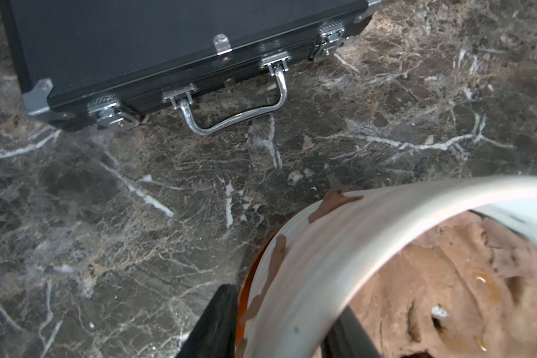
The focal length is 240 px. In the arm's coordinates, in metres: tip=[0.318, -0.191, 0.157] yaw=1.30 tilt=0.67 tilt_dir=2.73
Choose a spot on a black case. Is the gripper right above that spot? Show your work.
Black case: pixel (161, 12)
Going straight down, the gripper lands at: (276, 294)
Error right in the image: about -0.083 m
Error up in the image: about 0.175 m
Image right, in the arm's axes = (cos(yaw), sin(yaw)) = (cos(1.30), sin(1.30)) = (0.267, 0.964)
Image up, in the arm's axes = (-sin(yaw), cos(yaw)) = (-0.964, 0.267)
Move = error right * image right + error up * image up = -0.083 * (0.267, 0.964) + 0.175 * (-0.964, 0.267) = (-0.191, -0.033) m
New position = tip + move = (0.318, -0.191) + (-0.191, -0.033) = (0.127, -0.224) m
Distance to move = sqrt((-0.191)^2 + (-0.033)^2) = 0.194 m
Lined up (within 0.02 m)? 0.194 >= 0.02, so no
